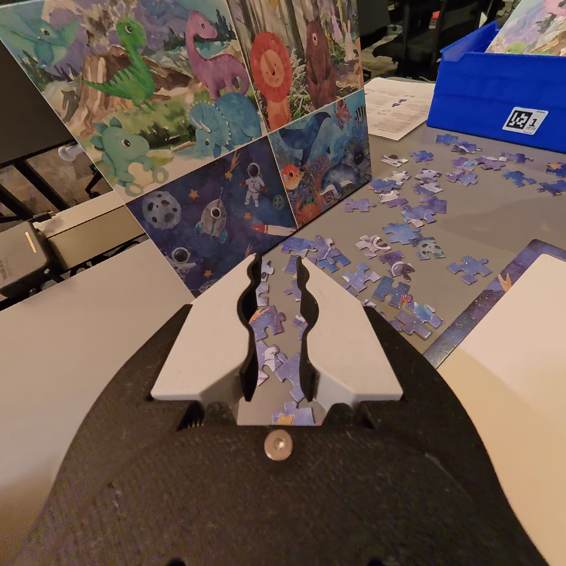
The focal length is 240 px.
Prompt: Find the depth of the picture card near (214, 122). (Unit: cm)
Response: about 21.0 centimeters

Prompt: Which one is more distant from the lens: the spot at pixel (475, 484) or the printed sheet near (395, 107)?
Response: the printed sheet near (395, 107)

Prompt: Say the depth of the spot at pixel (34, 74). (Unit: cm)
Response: about 14.5 centimeters

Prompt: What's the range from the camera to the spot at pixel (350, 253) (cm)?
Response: about 27.5 centimeters

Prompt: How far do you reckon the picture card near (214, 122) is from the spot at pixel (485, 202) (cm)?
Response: about 33.2 centimeters

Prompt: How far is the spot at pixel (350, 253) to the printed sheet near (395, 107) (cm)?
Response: about 43.2 centimeters

